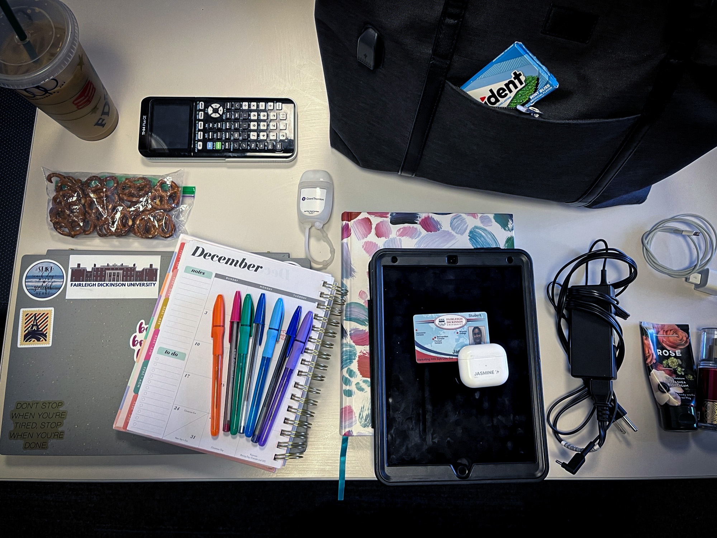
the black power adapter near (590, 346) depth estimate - 26.4 inches.
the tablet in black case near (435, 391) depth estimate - 25.0 inches.
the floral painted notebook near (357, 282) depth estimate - 27.3 inches.
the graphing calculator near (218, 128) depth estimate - 28.3 inches.
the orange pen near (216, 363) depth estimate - 25.5 inches.
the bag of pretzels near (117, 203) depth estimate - 27.8 inches.
